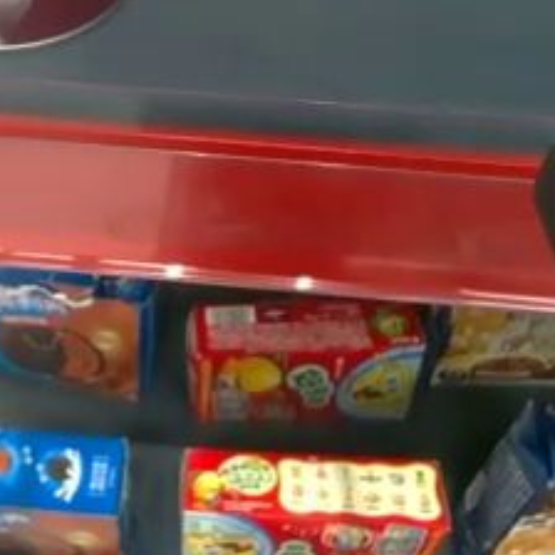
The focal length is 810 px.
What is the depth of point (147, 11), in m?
0.232
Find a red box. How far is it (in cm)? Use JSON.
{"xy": [303, 514], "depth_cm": 47.7}
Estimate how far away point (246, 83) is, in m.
0.212
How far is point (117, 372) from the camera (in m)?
0.600
